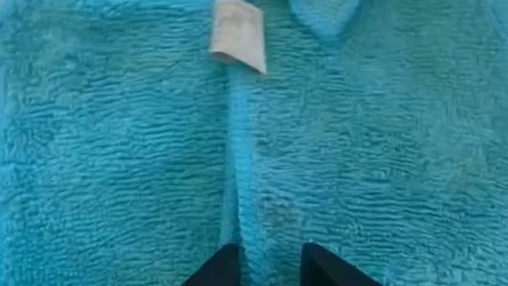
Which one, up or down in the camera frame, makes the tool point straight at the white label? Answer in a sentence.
Head up to aim at the white label.
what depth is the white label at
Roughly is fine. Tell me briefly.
Approximately 127 millimeters.
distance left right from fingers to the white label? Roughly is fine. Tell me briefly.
8 millimeters to the left or so.
